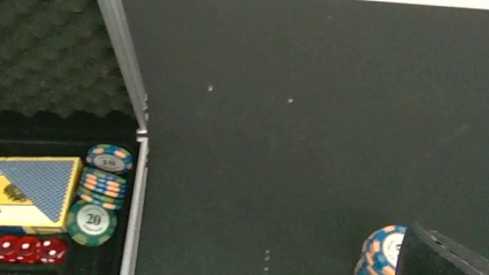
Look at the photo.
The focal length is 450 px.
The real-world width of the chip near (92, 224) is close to 3.8cm.
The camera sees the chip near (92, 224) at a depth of 36.2cm.
